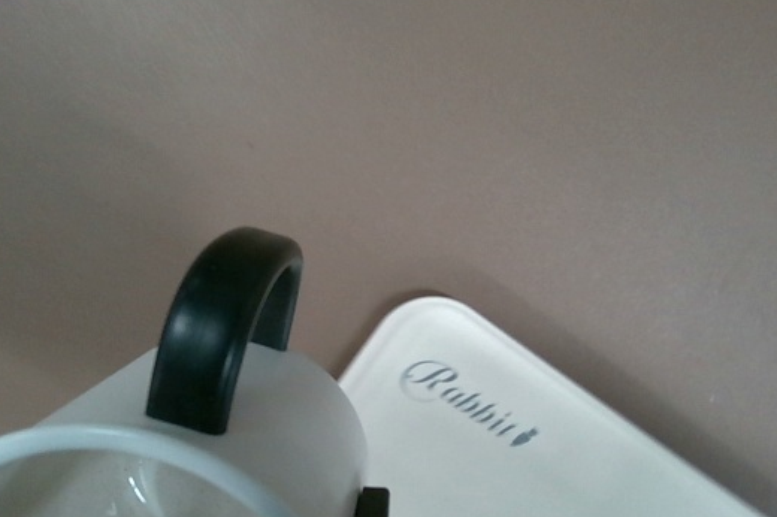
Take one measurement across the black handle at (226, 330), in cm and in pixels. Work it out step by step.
Physical size ≈ 4.3 cm
Opposite edges: (198, 429), (257, 228)
Apparent size = √((257 − 198)² + (429 − 228)²) = 209 px
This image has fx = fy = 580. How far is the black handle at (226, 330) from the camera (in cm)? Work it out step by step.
Distance from the camera = focal length × physical size / apparent size = 580 × 4.3 / 209 = 11.9 cm
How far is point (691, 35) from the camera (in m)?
0.297
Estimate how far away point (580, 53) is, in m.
0.298
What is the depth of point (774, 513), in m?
0.363
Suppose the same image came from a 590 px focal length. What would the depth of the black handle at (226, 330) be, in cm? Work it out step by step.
Distance from the camera = focal length × physical size / apparent size = 590 × 4.3 / 209 = 12.1 cm
